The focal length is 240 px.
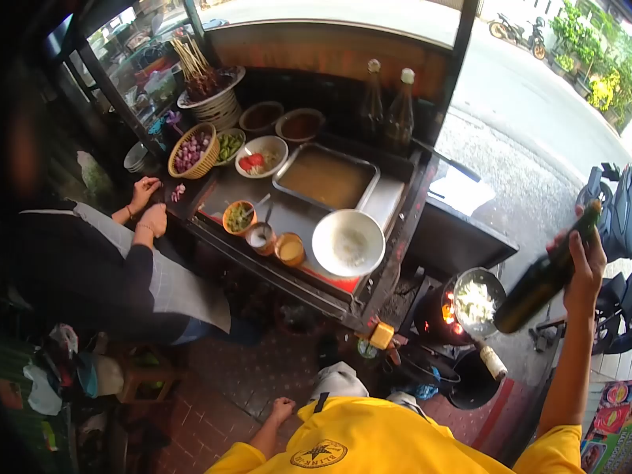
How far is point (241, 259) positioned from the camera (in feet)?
1.889

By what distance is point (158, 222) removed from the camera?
552mm

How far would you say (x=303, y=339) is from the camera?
3.868 ft

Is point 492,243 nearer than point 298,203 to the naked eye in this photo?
No

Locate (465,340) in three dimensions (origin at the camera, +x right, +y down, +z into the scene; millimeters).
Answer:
(488, 345, 640)

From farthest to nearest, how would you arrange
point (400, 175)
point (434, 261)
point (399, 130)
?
point (434, 261), point (400, 175), point (399, 130)

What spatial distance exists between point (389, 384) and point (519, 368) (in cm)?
102.0

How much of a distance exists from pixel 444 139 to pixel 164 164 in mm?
2037

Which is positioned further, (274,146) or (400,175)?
(274,146)

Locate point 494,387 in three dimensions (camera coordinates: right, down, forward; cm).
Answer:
(80.0, 69.7, 72.5)

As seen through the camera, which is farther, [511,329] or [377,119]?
[377,119]

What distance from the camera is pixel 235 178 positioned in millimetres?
687

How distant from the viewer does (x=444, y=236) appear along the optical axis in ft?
3.844

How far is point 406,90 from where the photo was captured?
41.4 centimetres

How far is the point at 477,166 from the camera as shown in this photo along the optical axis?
5.298 feet

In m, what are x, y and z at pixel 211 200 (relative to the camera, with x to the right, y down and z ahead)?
(-0.319, -0.112, 0.689)

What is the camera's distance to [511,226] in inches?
55.96

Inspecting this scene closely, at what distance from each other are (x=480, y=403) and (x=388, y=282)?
0.956 m

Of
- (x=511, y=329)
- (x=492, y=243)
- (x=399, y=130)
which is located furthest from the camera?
(x=492, y=243)

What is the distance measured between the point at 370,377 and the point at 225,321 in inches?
29.35

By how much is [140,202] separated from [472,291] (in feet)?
3.674

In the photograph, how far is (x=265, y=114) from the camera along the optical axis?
2.302 feet

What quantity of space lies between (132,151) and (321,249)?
93.8 centimetres
